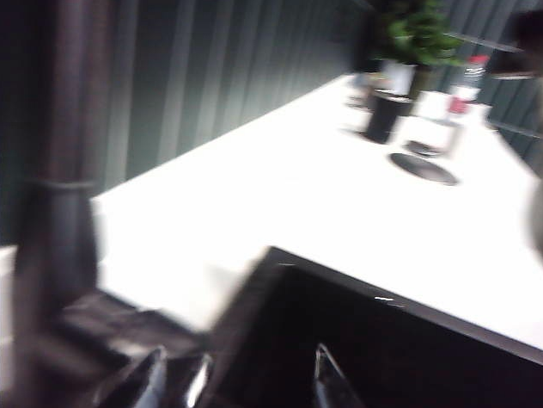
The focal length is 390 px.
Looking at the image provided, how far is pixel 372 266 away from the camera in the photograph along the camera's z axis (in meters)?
0.433

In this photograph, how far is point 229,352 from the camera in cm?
27.8

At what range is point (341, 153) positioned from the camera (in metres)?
0.790

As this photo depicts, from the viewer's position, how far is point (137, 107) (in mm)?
320

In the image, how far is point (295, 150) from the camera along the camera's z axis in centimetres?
73.7

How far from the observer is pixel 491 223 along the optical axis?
634 millimetres

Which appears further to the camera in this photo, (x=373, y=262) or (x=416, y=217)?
(x=416, y=217)

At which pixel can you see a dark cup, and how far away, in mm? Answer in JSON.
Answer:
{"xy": [381, 114], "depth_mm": 890}

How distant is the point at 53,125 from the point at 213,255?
10.19 inches

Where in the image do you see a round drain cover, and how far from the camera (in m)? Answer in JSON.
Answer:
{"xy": [424, 168], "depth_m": 0.829}

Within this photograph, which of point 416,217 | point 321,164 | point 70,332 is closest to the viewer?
point 70,332

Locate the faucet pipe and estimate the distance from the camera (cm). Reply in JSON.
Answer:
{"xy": [70, 170], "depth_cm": 14.6}

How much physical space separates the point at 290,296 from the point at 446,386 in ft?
0.576

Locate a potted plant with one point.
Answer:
[413,33]

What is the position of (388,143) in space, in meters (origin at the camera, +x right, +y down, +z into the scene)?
(0.281, -0.145, 0.932)

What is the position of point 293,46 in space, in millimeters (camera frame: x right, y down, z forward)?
(38, -273, 678)

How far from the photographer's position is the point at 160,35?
1.029 feet

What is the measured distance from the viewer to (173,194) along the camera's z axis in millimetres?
430

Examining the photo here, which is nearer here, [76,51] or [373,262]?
[76,51]

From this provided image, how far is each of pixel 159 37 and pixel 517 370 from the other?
42.9 cm

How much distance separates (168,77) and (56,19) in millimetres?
232
